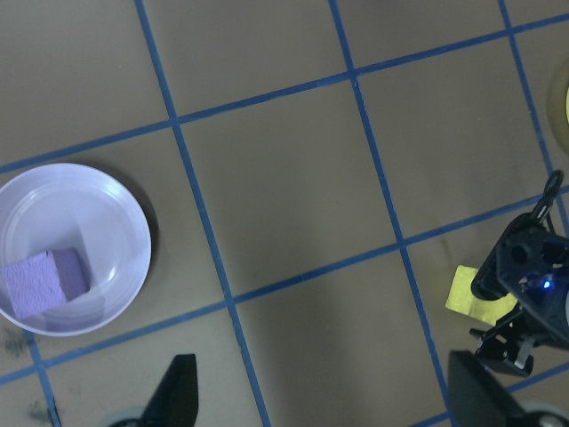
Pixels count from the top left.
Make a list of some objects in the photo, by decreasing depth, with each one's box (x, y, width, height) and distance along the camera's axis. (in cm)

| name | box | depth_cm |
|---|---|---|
| yellow sponge | [445, 265, 72, 61] | 55.3 |
| white plate | [0, 164, 151, 172] | 50.6 |
| purple block | [1, 249, 88, 70] | 44.1 |

